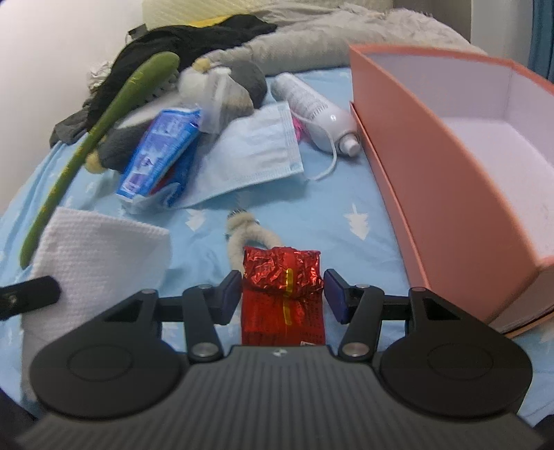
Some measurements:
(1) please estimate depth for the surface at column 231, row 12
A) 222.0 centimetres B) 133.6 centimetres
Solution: B) 133.6 centimetres
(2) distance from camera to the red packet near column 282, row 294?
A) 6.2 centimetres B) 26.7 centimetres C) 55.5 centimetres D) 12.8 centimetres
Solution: D) 12.8 centimetres
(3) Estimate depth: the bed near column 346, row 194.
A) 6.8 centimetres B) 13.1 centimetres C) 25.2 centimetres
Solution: C) 25.2 centimetres
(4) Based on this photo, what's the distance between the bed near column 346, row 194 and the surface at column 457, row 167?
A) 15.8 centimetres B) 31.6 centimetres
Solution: A) 15.8 centimetres
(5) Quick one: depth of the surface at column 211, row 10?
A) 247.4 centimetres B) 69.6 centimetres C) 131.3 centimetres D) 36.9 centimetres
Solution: C) 131.3 centimetres
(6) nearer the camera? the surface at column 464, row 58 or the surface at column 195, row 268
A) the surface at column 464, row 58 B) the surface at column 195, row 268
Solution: B) the surface at column 195, row 268
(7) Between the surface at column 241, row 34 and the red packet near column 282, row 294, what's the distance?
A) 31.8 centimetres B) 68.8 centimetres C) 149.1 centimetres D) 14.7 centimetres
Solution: B) 68.8 centimetres
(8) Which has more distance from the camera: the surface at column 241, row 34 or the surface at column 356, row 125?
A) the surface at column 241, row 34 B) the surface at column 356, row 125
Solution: A) the surface at column 241, row 34
